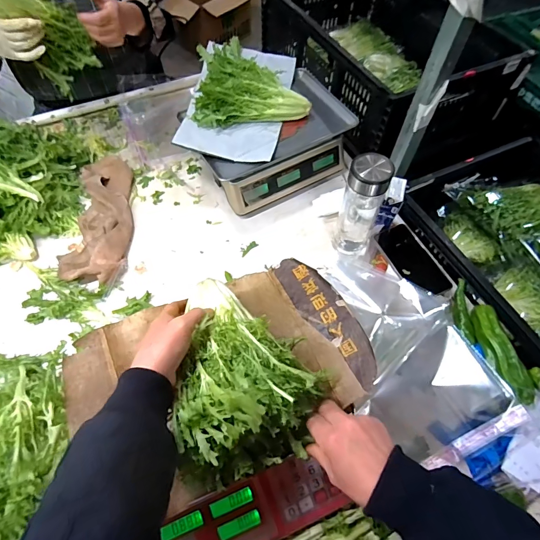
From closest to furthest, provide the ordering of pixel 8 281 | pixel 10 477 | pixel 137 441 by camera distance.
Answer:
pixel 137 441, pixel 10 477, pixel 8 281

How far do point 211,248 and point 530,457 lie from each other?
2.067 ft

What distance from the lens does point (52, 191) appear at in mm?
752

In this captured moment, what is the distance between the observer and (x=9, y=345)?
609 mm

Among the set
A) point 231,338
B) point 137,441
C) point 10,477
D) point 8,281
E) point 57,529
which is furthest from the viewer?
point 8,281

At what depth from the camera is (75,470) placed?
28.4cm

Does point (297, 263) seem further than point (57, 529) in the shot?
Yes

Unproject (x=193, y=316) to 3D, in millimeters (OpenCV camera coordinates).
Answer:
(-89, 54, 405)

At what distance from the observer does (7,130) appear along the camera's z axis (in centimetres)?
75.2

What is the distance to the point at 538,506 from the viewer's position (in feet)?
1.567

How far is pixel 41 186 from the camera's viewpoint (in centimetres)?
73.4

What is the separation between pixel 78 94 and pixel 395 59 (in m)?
0.856

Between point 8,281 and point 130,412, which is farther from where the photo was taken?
point 8,281

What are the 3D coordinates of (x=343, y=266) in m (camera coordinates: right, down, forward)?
(0.142, -0.006, 0.676)

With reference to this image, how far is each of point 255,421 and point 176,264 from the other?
420 millimetres

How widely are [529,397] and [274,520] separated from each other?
41.8 centimetres

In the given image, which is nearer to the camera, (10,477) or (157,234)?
(10,477)

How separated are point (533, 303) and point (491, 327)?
15.1 centimetres

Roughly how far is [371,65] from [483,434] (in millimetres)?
958

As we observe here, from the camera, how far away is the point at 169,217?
769mm

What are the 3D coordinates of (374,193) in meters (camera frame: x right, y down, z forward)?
(0.169, -0.124, 0.567)

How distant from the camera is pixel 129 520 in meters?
0.280

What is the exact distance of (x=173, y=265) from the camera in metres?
0.703
